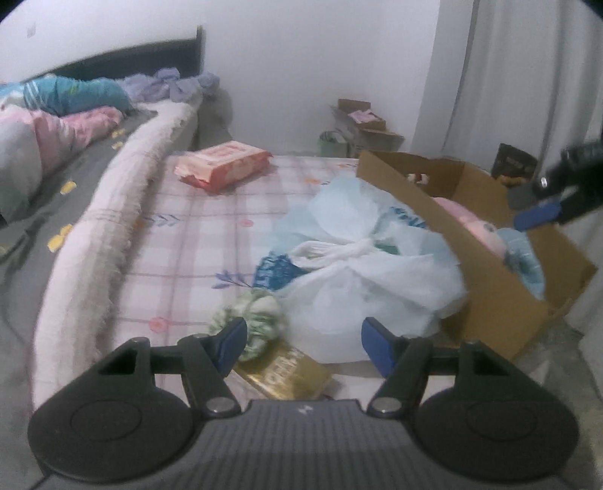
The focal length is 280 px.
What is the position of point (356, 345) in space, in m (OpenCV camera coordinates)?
(0.043, 0.075, 0.230)

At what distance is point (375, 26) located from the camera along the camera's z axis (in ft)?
4.88

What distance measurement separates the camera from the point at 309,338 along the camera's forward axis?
0.780 ft

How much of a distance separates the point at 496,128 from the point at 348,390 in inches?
67.16

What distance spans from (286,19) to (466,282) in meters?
1.99

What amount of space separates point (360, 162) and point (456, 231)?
0.725 ft

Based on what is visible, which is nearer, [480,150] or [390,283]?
[390,283]

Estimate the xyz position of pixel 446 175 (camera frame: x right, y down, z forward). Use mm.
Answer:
(299, -176, 531)

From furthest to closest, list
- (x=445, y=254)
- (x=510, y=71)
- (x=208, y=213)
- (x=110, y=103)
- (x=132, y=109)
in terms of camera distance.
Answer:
1. (x=510, y=71)
2. (x=132, y=109)
3. (x=110, y=103)
4. (x=208, y=213)
5. (x=445, y=254)

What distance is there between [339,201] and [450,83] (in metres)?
1.72

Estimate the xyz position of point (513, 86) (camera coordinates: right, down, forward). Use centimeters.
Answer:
(116.6, -96.8, 103.5)

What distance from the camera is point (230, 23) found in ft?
4.32

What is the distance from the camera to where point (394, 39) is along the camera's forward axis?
4.767 ft

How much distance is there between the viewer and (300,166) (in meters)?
0.65

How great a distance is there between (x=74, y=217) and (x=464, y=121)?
1.96 meters

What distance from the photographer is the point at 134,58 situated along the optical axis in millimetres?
1217

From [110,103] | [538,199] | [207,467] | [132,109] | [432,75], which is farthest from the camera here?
[432,75]

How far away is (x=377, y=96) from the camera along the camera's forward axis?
1817 millimetres

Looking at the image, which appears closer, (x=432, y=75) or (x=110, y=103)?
(x=110, y=103)

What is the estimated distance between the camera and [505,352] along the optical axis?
0.723 ft

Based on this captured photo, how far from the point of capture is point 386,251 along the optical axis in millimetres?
257

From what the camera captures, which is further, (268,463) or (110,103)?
(110,103)

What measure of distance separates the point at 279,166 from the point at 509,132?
1.41 meters
